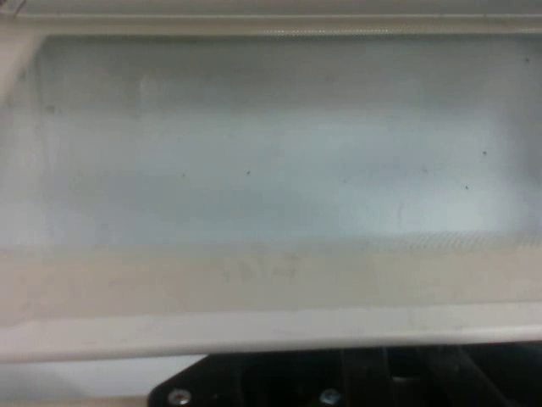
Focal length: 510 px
viewer distance to point (144, 19): 32 centimeters.
point (171, 147) observed depth: 32 centimeters.
range to point (254, 131): 33 centimeters.
point (395, 77) depth: 34 centimeters.
